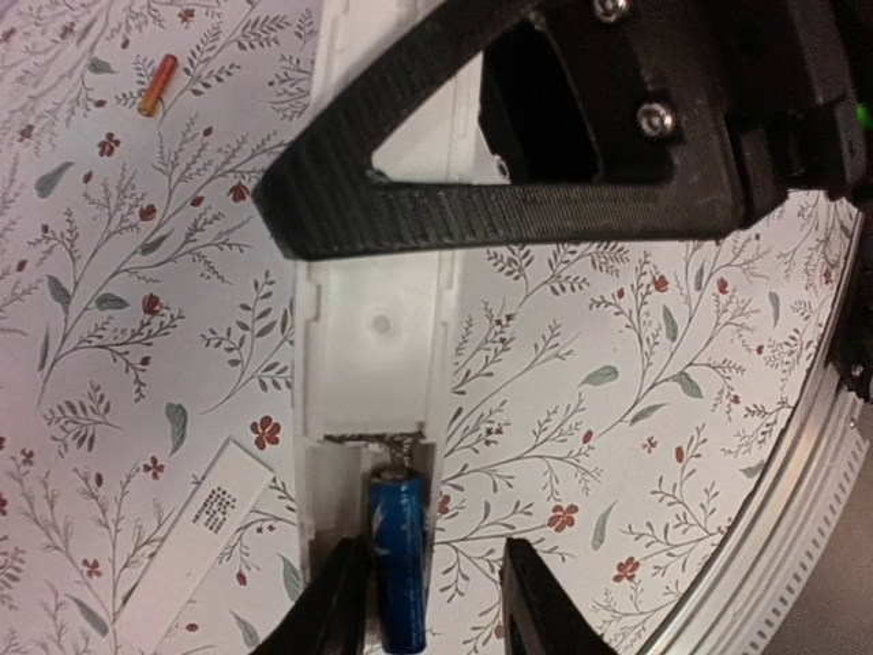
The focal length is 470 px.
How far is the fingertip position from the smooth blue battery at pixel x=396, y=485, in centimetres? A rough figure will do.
Approximately 2 cm.

